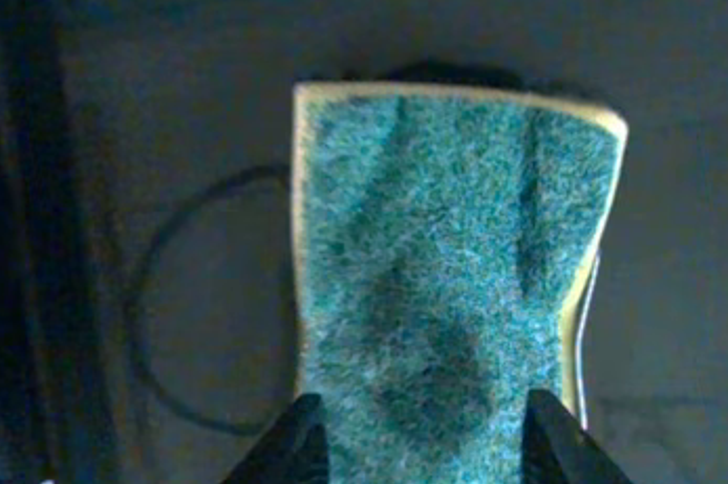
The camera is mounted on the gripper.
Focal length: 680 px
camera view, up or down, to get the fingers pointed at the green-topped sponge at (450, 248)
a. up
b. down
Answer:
a
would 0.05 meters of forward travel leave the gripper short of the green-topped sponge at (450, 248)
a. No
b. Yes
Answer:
a
